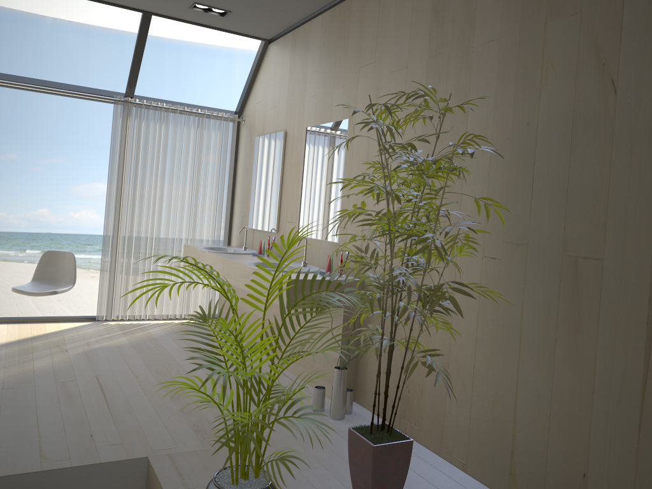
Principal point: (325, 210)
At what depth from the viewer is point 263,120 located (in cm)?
530

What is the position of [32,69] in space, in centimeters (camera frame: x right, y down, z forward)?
(-730, -350, 1400)

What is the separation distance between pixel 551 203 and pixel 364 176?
797 millimetres

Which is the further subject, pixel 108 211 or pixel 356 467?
pixel 108 211

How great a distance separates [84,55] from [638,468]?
15.3 meters

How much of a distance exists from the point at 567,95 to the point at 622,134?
314mm

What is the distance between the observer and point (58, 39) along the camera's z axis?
14.2 meters

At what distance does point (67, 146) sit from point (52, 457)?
1333 centimetres

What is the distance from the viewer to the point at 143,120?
531cm

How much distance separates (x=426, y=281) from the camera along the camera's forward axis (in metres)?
3.04

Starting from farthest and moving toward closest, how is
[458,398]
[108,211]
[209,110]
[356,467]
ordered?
[209,110] > [108,211] > [458,398] > [356,467]

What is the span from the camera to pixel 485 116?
2742 millimetres

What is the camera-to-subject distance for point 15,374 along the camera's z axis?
3.59 meters

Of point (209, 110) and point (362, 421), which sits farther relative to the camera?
point (209, 110)

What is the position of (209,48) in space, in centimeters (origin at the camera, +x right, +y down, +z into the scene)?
(-319, -444, 1545)

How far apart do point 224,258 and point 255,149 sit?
1.39 metres

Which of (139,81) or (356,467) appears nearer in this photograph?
(356,467)

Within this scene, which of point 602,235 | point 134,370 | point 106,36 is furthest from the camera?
point 106,36

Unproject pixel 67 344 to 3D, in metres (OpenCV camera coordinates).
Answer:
(-2.01, 1.04, 4.40)

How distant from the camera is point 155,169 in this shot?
5.40 metres

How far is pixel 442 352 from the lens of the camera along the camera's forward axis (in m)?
2.89

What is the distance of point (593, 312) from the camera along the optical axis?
2159mm

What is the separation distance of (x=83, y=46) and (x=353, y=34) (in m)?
12.7
